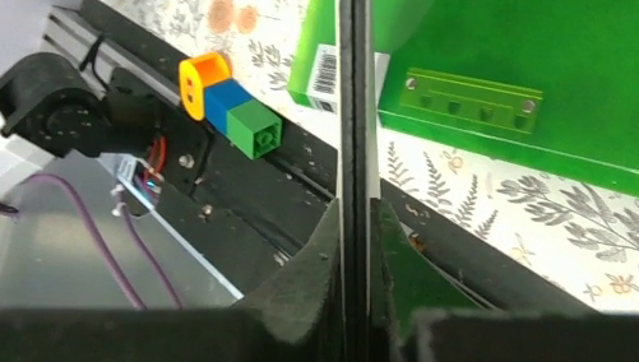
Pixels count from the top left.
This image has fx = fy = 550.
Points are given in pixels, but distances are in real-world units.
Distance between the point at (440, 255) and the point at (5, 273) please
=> 28.3 inches
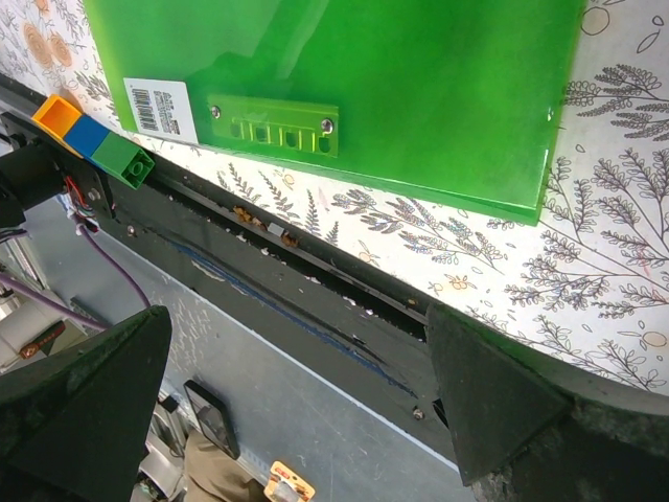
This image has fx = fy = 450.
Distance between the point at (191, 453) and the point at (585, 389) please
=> 36.3 inches
